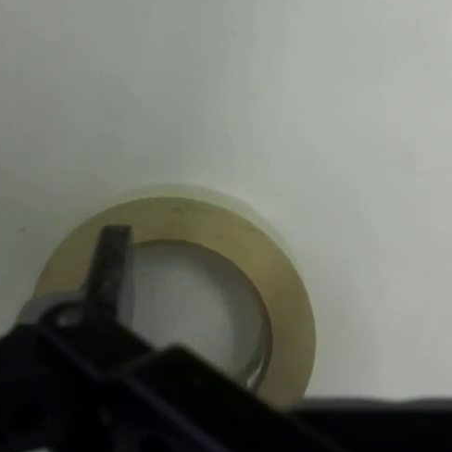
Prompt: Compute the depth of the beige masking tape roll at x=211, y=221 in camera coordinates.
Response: 27.2 centimeters

